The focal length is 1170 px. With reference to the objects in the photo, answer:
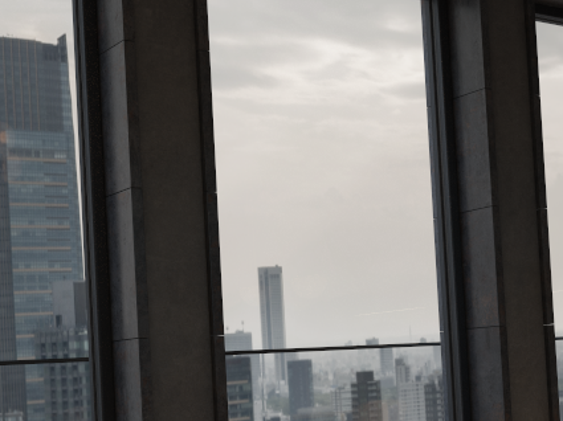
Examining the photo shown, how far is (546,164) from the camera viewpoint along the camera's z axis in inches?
253

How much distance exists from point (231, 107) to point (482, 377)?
1.83 metres

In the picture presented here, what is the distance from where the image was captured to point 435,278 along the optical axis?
592cm

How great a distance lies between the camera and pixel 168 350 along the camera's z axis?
4.82 m

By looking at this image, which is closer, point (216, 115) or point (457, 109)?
point (216, 115)

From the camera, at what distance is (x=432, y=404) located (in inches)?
228

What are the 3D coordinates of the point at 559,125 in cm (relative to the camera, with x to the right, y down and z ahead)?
(157, -49, 653)

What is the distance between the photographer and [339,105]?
5759 millimetres

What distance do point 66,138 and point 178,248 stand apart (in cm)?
65

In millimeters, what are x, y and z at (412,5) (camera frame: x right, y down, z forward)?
(678, -1047, 6089)

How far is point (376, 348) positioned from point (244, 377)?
75 centimetres

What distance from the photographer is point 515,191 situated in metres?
5.93

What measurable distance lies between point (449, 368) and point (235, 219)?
55.2 inches

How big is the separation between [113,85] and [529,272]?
7.54ft

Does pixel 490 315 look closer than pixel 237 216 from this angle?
No

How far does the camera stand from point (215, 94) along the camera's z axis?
17.8 feet

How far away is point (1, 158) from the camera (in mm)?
4870

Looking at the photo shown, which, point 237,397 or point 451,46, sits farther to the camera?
point 451,46

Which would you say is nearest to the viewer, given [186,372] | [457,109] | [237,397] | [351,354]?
[186,372]

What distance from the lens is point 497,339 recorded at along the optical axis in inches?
225

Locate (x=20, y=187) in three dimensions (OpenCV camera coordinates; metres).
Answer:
(-1.03, -0.08, 4.89)

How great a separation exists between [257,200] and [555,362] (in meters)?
1.77

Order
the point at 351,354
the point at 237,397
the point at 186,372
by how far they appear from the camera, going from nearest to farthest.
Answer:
1. the point at 186,372
2. the point at 237,397
3. the point at 351,354
